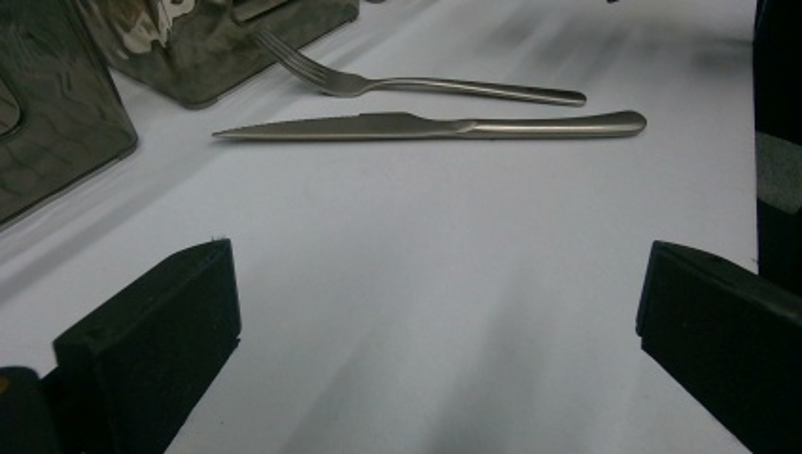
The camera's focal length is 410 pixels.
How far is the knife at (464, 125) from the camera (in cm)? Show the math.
Physical span ≈ 22.6 cm
Edges: (231, 129), (645, 123)
Apparent span = √((645 - 231)² + (129 - 123)²) = 414 px
Distance from the camera = focal length × physical span / apparent span = 410 × 22.6 / 414 = 22.4 cm
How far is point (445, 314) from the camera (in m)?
0.154
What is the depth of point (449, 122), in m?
0.219
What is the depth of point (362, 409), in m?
0.130
